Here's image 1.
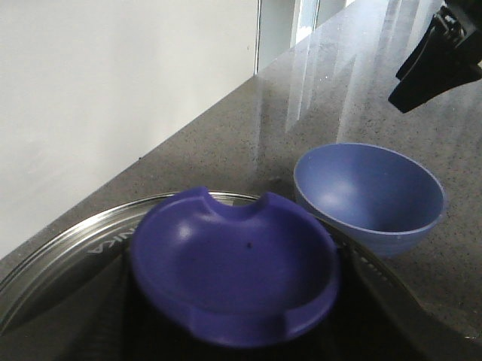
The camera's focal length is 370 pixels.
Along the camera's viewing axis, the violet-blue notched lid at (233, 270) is 11 cm out.
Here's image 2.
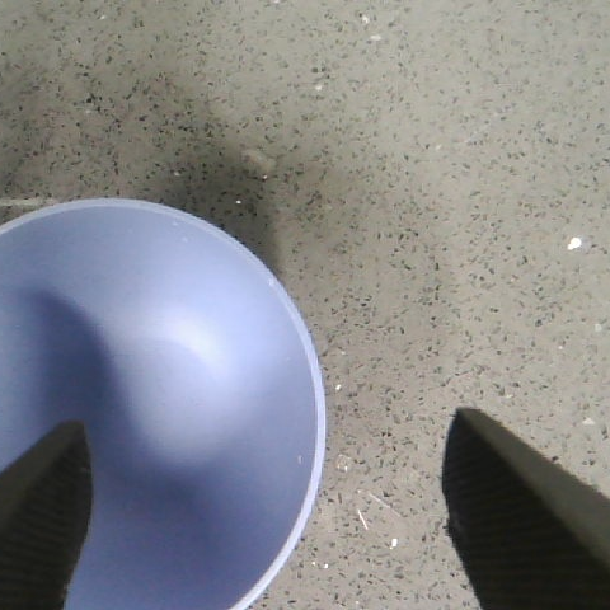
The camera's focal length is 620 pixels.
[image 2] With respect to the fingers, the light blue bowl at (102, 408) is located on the left.
